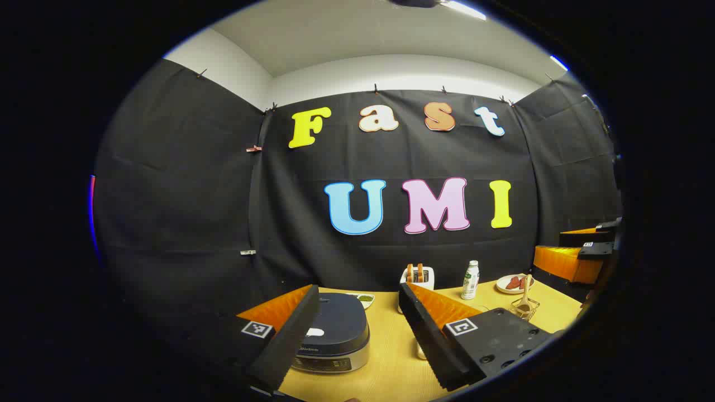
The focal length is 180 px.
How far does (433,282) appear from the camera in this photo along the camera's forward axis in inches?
21.61

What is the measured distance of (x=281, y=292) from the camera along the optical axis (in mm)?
960

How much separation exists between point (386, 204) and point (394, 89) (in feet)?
3.109

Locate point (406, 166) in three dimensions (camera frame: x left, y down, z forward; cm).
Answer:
(-26.6, -23.1, 92.8)

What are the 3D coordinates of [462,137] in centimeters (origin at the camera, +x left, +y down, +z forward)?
(-62.6, -45.4, 86.6)

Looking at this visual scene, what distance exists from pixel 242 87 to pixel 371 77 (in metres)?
1.064

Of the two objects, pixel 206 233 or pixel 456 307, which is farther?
pixel 206 233

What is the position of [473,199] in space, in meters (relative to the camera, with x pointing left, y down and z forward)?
(-0.618, -0.026, 0.810)

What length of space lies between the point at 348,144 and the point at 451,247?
86.4 cm

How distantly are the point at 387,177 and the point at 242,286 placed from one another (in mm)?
1121

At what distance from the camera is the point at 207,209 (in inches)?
26.59

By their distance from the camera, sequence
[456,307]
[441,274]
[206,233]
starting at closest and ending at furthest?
[456,307] → [206,233] → [441,274]

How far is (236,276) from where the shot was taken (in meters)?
0.775

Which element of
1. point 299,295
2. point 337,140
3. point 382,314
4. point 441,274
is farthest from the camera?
point 337,140

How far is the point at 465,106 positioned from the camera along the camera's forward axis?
0.871 m

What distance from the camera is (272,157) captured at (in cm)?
105.5

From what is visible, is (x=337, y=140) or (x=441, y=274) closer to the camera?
(x=441, y=274)

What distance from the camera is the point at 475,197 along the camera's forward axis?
80.7 centimetres

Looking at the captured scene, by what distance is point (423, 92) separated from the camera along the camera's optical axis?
944mm

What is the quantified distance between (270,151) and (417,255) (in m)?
1.176

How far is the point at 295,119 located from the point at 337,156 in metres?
0.493

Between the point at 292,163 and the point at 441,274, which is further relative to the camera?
the point at 292,163

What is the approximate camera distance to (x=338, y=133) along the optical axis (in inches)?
40.03
